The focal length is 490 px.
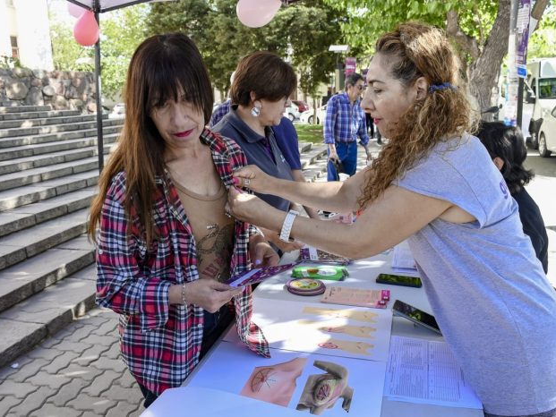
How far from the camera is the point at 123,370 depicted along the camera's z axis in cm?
337

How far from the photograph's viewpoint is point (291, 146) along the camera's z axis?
3445 millimetres

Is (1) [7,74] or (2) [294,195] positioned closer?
(2) [294,195]

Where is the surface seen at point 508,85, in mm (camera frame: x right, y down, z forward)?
(2541, -1359, 5428)

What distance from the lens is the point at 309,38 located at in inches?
793

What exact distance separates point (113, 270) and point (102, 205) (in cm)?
18

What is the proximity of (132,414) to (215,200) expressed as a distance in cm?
190

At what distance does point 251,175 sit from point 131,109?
53 centimetres

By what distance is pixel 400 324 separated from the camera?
1.84 m

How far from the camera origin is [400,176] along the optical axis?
131 centimetres

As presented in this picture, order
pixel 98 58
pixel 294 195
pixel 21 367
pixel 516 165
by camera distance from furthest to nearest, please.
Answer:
1. pixel 98 58
2. pixel 21 367
3. pixel 516 165
4. pixel 294 195

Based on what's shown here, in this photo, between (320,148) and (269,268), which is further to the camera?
(320,148)

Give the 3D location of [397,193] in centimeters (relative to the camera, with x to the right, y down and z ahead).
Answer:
(32, -4, 130)

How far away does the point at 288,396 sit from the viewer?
54.9 inches

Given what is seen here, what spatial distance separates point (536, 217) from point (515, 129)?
510 millimetres

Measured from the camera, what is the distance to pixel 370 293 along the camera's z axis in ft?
6.95

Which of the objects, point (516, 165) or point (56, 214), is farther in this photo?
point (56, 214)

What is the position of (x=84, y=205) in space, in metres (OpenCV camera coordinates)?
(-2.36, -0.04, 6.06)

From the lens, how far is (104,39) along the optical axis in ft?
108

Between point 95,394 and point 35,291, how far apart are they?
151 centimetres

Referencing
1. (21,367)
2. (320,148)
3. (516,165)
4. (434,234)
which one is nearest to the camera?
(434,234)

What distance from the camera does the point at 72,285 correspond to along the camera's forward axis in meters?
4.42

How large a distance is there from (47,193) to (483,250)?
18.7ft
